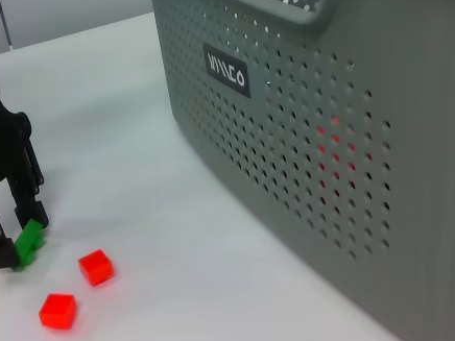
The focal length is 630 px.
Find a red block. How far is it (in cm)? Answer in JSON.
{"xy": [95, 264], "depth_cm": 38.3}
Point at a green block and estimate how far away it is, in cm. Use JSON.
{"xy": [30, 240], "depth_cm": 41.9}
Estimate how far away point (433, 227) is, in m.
0.255
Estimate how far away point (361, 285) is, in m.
0.319
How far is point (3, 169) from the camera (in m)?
0.395
